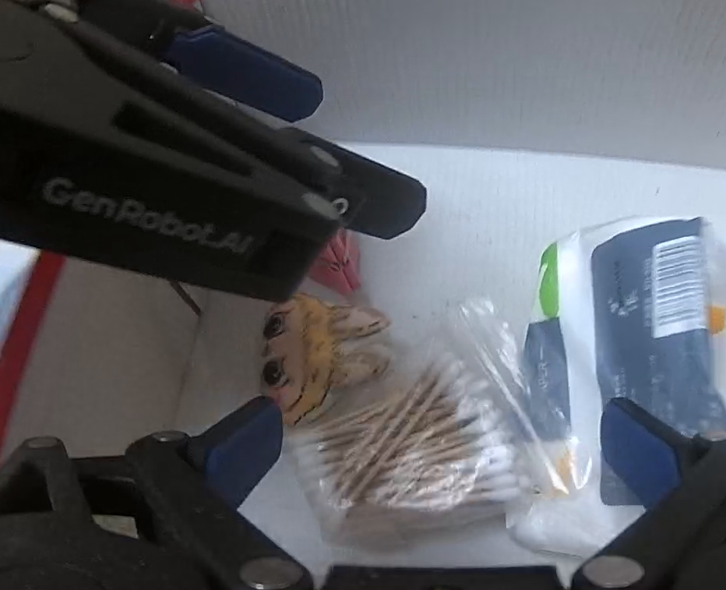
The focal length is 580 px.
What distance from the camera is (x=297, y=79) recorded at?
0.18 meters

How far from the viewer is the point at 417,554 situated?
194 millimetres

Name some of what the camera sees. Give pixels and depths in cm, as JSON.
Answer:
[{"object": "cat-face card", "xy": [317, 355], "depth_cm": 20.4}, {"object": "swab bag", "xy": [410, 456], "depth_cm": 18.9}, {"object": "box", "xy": [496, 66], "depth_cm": 22.6}, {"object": "packet", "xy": [652, 331], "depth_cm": 15.9}]

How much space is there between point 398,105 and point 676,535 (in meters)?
0.23

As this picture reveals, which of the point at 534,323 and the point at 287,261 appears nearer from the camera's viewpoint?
the point at 287,261

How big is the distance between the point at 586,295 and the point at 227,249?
0.465 ft

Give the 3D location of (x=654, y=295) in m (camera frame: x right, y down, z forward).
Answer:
(0.089, 0.001, 0.163)

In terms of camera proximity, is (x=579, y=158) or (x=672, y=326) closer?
(x=672, y=326)

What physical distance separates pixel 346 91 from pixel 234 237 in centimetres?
18.3

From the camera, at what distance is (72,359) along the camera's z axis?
16.6cm

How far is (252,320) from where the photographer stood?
0.25 metres

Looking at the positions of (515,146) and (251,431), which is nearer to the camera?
(251,431)

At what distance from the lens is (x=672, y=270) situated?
0.16 m

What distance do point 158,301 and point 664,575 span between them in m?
0.20

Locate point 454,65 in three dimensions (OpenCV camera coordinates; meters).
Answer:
(0.037, -0.097, 0.230)

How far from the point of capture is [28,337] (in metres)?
0.15

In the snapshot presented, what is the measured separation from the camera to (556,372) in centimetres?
19.2

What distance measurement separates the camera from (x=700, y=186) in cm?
24.6
